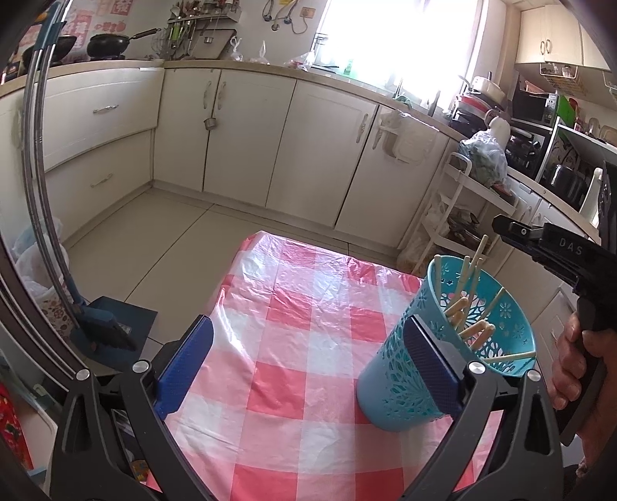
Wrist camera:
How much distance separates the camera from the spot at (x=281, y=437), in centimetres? ~16.5 cm.
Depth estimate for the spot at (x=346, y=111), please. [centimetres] ~88.4 cm.
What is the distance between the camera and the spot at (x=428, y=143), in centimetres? ~79.1 cm.
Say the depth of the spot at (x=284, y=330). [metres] ~0.266 m.
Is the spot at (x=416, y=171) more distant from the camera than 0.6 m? Yes.
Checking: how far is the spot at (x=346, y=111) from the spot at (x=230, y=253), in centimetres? ~79.2 cm.
